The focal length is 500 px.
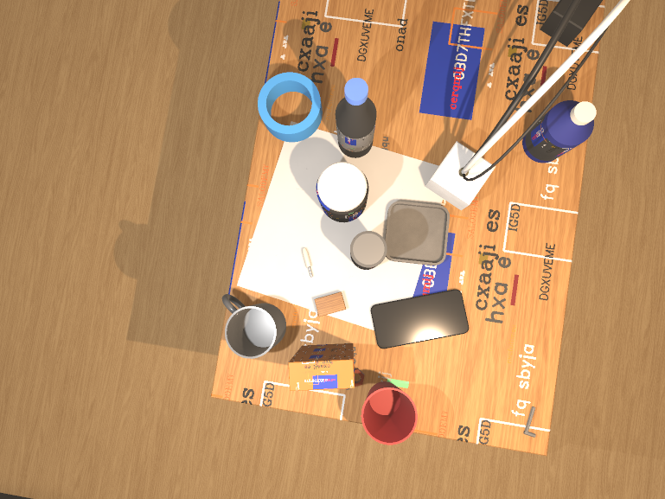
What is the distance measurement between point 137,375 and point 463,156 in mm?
1337

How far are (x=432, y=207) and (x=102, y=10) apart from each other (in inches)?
60.28

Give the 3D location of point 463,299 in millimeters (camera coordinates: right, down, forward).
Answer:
(217, 83, 828)

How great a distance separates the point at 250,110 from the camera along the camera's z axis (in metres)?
1.694

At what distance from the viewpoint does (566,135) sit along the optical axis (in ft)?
2.380

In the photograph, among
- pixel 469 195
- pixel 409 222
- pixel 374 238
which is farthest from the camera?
pixel 409 222

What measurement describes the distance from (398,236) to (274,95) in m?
0.320

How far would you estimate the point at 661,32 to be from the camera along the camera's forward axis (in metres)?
1.654

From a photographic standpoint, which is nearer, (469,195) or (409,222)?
(469,195)

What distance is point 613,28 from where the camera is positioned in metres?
1.661

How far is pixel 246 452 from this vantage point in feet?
5.314

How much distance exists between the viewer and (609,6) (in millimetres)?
1667

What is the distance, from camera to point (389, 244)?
84.3 centimetres

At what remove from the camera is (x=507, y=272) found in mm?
835

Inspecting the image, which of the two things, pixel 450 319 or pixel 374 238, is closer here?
pixel 374 238

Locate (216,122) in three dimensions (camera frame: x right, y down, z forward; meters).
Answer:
(-0.393, -0.433, 1.696)

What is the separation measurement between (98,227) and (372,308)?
1226mm

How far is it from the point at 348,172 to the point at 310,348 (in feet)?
0.937

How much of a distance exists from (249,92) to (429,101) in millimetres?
992

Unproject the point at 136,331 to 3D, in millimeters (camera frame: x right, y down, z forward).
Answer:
(-652, 273, 1660)

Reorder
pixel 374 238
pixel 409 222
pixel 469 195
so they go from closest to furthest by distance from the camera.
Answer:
pixel 374 238, pixel 469 195, pixel 409 222

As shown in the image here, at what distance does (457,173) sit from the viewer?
0.784m
